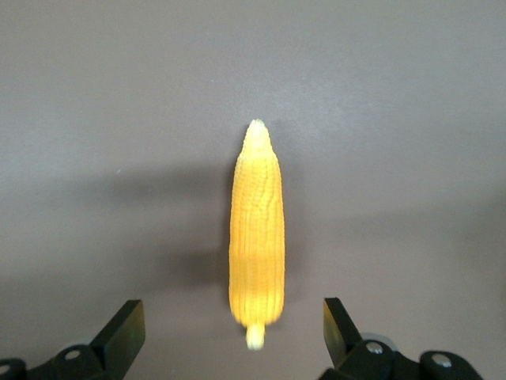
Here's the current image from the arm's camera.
Prompt: Does the corn measure less than 0.03 m from side to side?
Options: Yes | No
Response: No

Prompt: Need the corn's length.
Options: 0.795 m | 0.202 m | 1.575 m | 0.401 m
Response: 0.202 m

Prompt: What's the range from the camera to the corn?
Options: 0.246 m | 0.086 m | 0.145 m | 0.050 m
Response: 0.246 m

